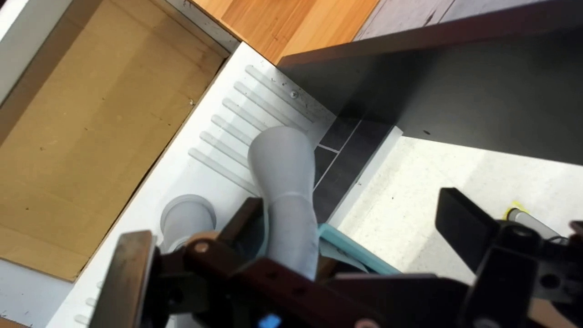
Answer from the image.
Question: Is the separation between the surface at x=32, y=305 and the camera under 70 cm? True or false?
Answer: True.

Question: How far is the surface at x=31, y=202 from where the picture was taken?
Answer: 35.5 cm.

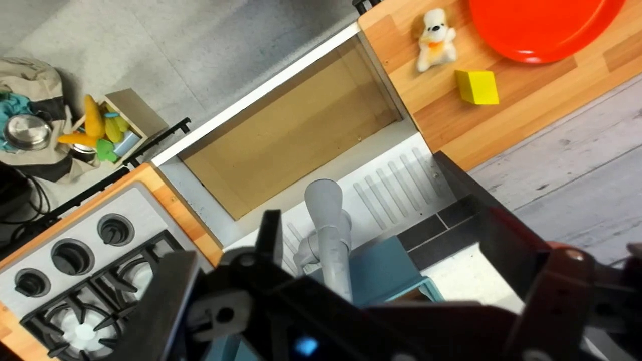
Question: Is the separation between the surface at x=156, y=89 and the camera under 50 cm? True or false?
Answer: False.

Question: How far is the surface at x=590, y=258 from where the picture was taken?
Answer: 11.9 cm.

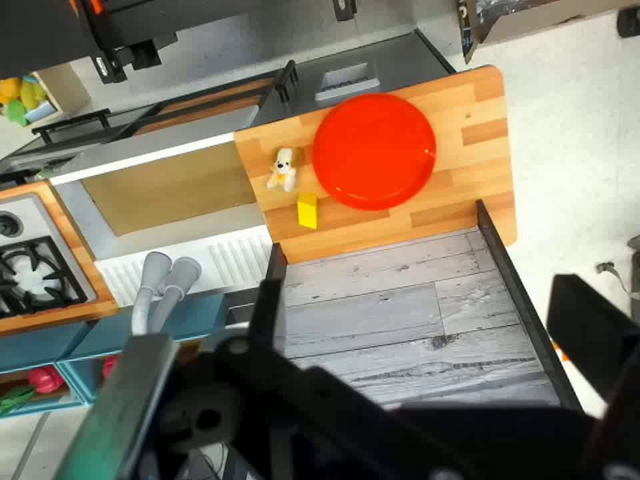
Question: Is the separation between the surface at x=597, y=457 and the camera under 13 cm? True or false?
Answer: True.

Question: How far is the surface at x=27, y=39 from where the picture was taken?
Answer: 55.4 cm.

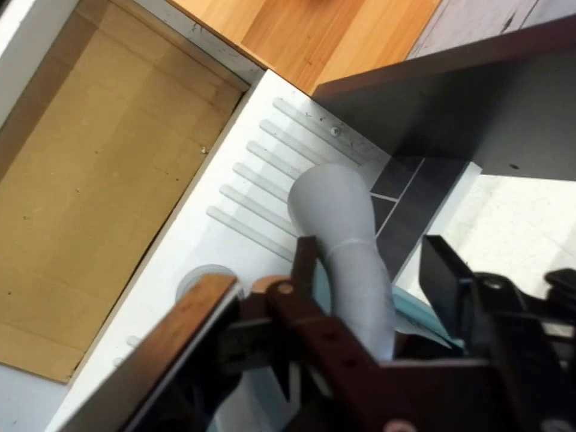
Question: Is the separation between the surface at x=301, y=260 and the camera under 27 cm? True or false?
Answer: True.

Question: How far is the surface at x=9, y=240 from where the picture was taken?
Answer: 37.8 cm.

